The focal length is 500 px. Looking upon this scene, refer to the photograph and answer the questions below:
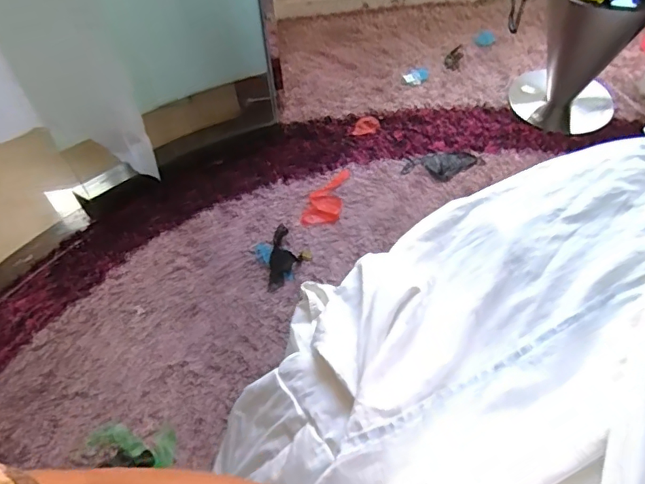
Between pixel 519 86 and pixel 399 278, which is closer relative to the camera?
pixel 399 278

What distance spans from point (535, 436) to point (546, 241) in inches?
14.21

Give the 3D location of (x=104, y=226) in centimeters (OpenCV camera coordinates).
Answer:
(-73.1, -5.2, 166.9)

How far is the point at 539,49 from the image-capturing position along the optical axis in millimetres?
2146

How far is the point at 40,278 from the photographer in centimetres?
161.1

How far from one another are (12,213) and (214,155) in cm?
75.2

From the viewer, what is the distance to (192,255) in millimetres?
1597

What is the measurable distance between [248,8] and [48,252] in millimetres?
1037

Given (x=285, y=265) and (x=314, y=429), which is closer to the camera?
(x=314, y=429)

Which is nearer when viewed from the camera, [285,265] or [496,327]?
[496,327]

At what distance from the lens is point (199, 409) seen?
130.9 cm

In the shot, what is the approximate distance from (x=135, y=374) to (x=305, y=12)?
6.011ft

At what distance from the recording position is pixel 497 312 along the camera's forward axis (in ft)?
2.692

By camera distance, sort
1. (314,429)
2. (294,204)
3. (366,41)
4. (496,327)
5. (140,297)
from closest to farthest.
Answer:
(314,429), (496,327), (140,297), (294,204), (366,41)

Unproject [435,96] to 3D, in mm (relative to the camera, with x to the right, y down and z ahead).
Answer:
(462, -593, 2028)

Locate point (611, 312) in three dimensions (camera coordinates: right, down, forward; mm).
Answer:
(472, 115, 812)

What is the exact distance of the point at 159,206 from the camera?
5.641ft

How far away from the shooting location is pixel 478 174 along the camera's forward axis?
176.2cm

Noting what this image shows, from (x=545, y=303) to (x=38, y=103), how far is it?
131.2 cm

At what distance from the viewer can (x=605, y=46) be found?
5.518 feet

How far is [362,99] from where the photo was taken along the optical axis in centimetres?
202.7

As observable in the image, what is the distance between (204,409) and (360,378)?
775 mm

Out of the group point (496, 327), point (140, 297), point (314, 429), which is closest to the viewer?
point (314, 429)
